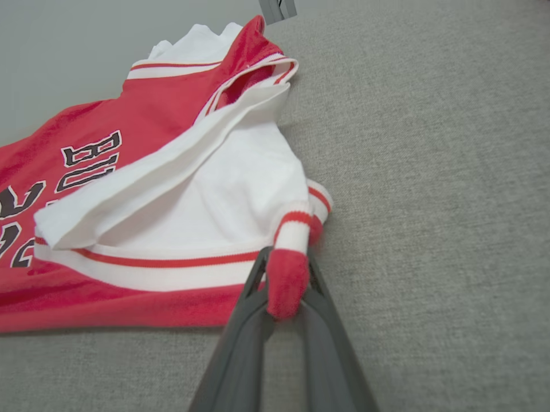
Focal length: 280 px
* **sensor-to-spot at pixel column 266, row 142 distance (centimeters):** 13.6
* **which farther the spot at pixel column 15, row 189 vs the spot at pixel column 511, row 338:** spot at pixel column 15, row 189
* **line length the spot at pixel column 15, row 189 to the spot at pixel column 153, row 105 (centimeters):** 14.6
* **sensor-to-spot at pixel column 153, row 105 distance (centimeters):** 23.6
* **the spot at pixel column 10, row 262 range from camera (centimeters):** 18.0
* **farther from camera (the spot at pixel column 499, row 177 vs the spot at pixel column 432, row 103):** spot at pixel column 432, row 103
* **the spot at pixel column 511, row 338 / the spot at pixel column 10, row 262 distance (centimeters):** 26.7
